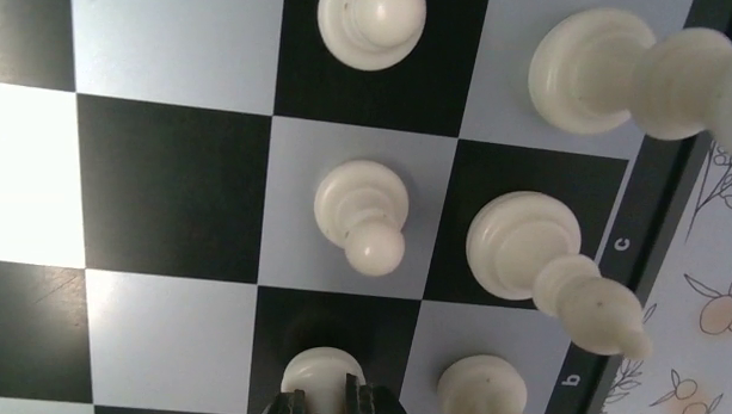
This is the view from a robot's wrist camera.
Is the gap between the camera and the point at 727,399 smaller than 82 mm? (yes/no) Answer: No.
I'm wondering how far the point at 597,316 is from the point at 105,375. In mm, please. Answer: 89 mm.
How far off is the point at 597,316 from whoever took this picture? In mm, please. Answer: 67 mm.
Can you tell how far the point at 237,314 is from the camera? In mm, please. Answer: 96 mm.
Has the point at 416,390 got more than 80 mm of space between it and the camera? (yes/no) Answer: Yes.
